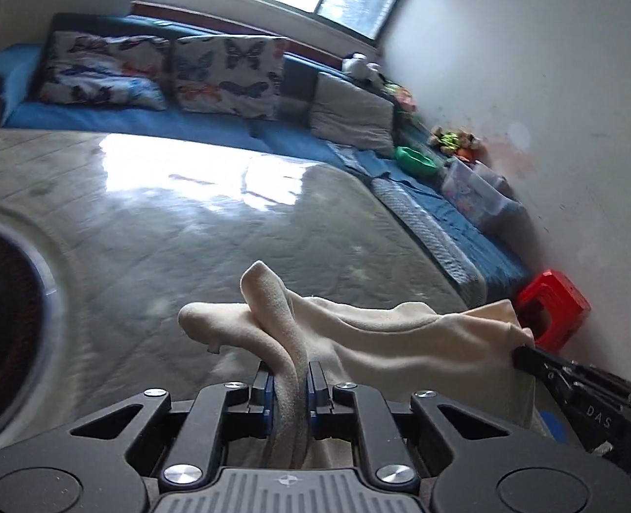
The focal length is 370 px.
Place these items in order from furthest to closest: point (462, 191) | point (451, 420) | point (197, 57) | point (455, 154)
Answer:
point (455, 154), point (462, 191), point (197, 57), point (451, 420)

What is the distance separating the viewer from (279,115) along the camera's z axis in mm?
2039

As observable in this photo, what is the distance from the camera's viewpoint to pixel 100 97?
1.244 m

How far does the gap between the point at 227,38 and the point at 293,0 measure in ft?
4.050

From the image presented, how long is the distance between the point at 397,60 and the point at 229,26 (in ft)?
4.810

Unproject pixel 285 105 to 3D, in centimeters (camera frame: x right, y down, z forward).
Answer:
(-16.7, -90.5, 203.7)

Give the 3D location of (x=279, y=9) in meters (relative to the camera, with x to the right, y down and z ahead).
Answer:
(-0.237, -1.878, 2.285)

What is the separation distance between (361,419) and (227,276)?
0.264 meters

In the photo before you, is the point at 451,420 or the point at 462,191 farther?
the point at 462,191

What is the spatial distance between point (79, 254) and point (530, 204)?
2.204m

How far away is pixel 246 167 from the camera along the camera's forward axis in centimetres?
52.7

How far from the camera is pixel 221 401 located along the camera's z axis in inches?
3.67

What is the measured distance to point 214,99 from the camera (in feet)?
5.529

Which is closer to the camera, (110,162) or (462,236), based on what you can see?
(110,162)

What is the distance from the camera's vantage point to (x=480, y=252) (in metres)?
1.642

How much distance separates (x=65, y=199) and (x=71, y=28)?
1696mm

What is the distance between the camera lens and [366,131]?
2.191m

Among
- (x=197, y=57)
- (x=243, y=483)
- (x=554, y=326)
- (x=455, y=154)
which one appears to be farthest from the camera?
(x=455, y=154)

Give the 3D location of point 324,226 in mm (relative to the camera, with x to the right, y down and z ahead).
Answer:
(12, -40, 485)

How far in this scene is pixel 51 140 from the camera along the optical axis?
379 millimetres

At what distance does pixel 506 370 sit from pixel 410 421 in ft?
0.623

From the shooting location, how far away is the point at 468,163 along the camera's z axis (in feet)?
6.699

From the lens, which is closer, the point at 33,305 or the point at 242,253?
the point at 33,305
